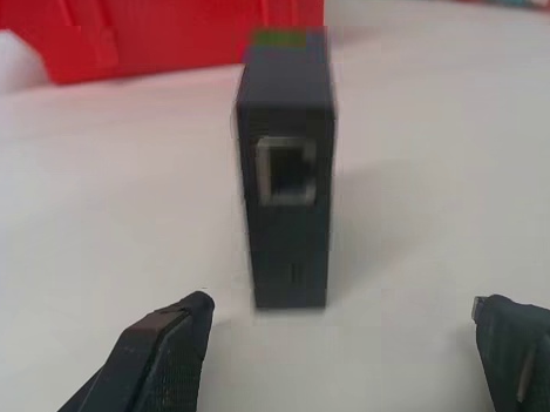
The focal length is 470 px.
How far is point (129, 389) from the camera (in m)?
0.064
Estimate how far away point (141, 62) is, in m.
0.245
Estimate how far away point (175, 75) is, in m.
0.258
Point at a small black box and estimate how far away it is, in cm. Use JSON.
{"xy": [284, 102], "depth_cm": 8.4}
